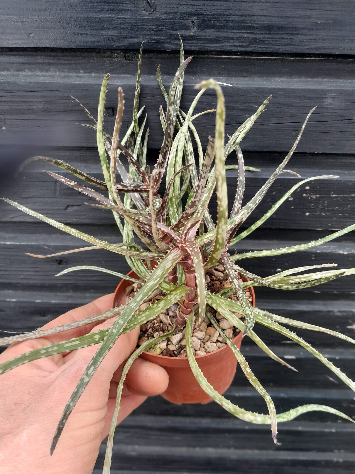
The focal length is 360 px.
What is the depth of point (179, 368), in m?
0.210
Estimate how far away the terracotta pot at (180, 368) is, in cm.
24.6
